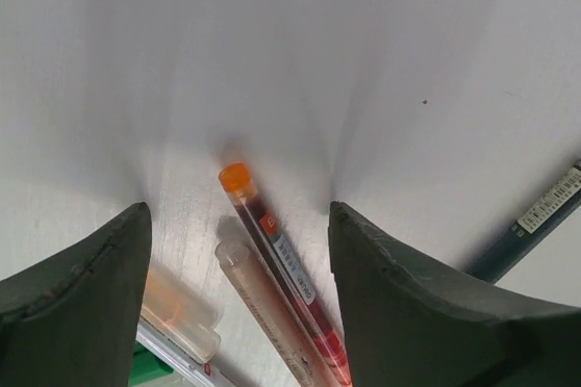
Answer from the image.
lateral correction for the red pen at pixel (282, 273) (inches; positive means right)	0.6
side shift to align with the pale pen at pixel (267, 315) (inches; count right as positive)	0.4
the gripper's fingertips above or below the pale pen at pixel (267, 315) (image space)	above
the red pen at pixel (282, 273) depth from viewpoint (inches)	6.3
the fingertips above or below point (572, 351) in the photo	above
